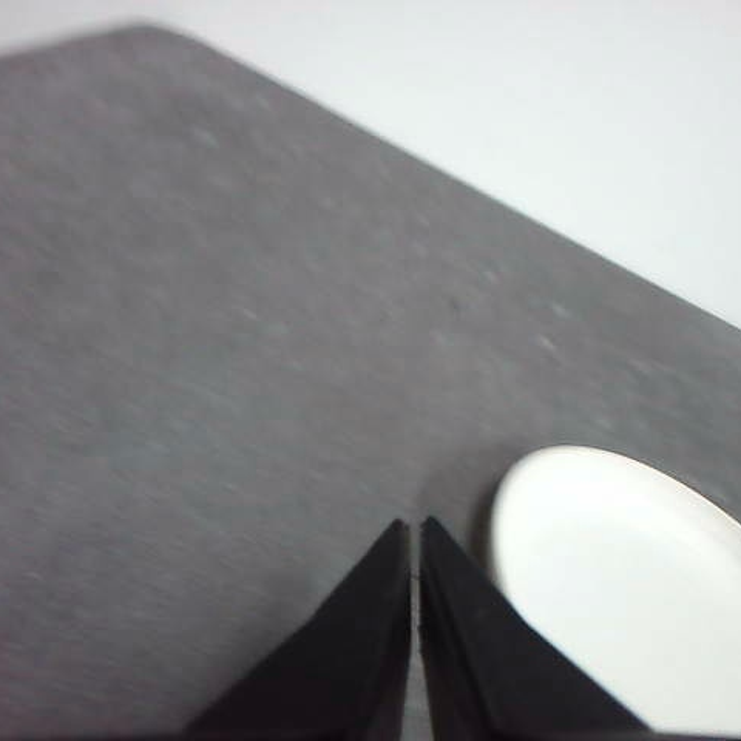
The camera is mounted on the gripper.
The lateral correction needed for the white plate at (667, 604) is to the right.
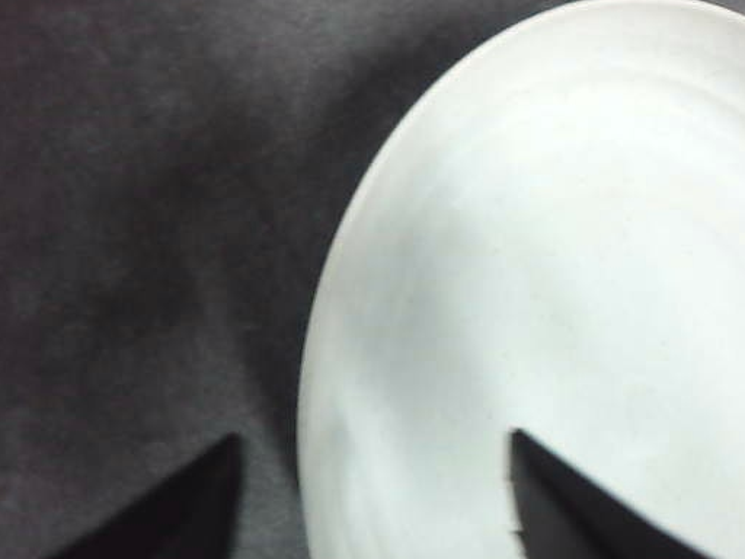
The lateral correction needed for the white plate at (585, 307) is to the right.
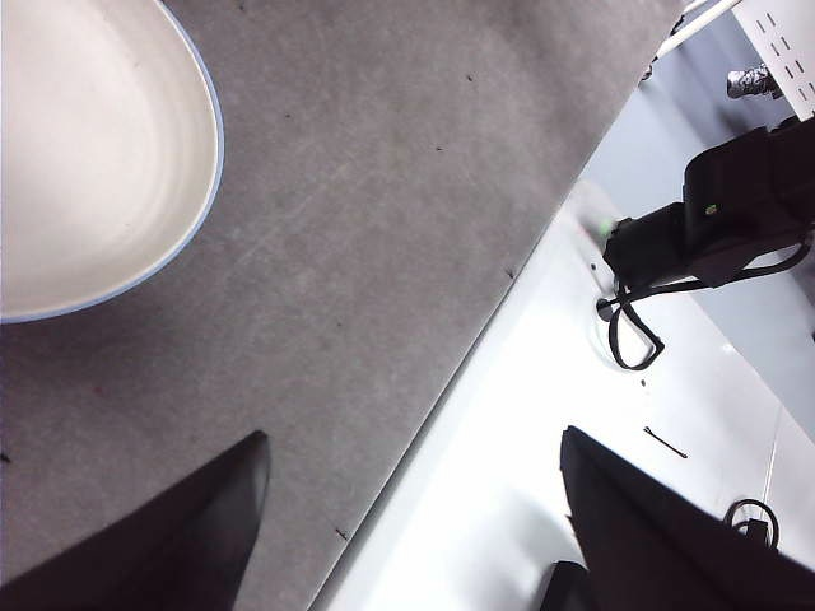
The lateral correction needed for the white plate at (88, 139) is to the left.
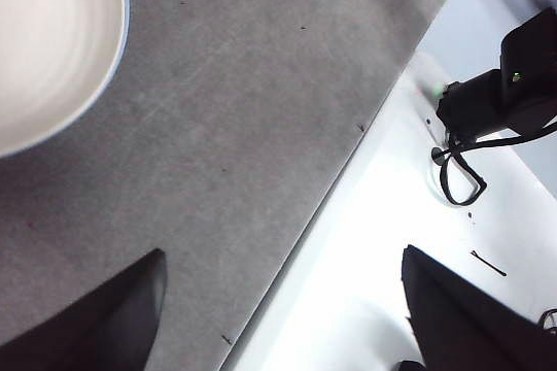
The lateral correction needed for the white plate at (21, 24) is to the left.
